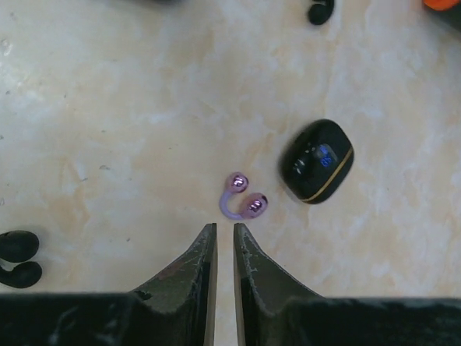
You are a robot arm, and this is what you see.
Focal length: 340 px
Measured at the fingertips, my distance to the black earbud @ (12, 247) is 9.4 cm.
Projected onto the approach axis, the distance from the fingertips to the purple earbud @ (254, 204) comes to 4.5 cm.
